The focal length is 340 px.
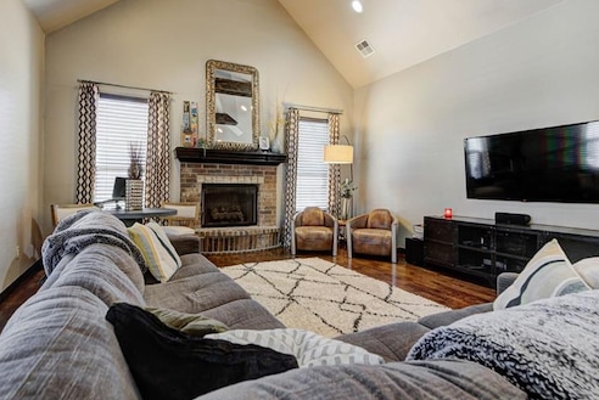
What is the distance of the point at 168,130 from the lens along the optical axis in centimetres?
480

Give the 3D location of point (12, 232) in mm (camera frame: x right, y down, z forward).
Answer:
(-2680, 306, 3098)

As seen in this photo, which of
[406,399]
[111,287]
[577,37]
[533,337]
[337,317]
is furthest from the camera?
[577,37]

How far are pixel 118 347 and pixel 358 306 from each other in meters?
2.53

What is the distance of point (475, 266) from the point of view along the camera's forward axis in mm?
3912

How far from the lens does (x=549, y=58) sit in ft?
11.7

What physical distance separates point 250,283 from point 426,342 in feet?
9.65

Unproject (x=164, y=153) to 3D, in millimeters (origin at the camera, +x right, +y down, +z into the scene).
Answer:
(-1893, -650, 4723)

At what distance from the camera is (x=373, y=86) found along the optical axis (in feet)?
19.4

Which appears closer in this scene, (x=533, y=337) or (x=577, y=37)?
(x=533, y=337)

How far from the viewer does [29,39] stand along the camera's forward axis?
351 cm

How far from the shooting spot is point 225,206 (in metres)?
5.39

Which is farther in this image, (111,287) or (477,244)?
(477,244)

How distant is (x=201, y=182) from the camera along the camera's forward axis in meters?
5.05

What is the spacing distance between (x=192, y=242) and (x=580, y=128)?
12.1 ft

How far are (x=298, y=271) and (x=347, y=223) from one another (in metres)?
1.38

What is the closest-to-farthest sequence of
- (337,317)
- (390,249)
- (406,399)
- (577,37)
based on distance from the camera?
(406,399) < (337,317) < (577,37) < (390,249)

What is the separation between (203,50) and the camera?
5.11 meters

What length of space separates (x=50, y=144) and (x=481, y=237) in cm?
529

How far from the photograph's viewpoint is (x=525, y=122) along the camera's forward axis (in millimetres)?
3780

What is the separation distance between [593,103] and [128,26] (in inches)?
215

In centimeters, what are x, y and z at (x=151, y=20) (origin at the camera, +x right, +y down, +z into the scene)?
(-211, -256, 476)

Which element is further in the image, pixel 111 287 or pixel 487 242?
pixel 487 242
